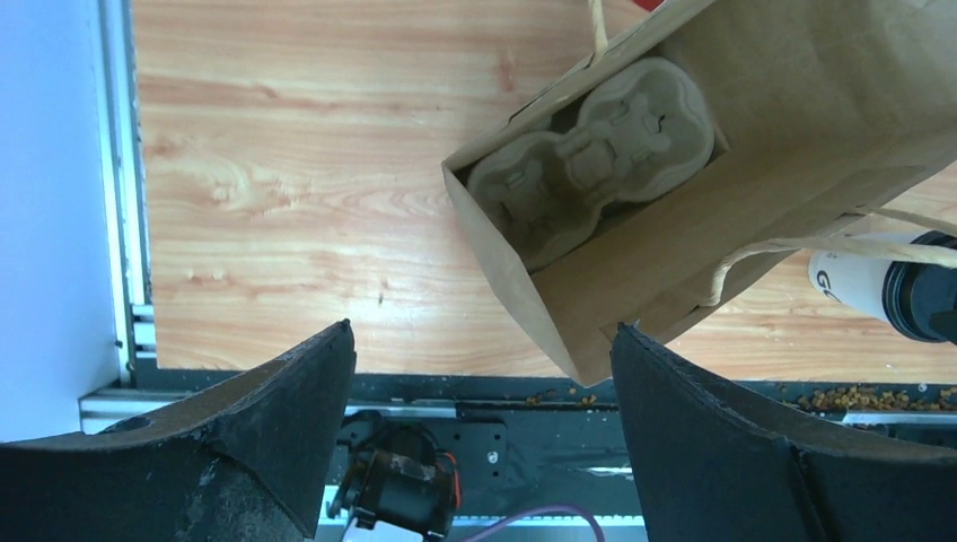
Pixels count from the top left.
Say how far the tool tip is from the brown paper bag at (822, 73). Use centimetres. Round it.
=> 26 centimetres
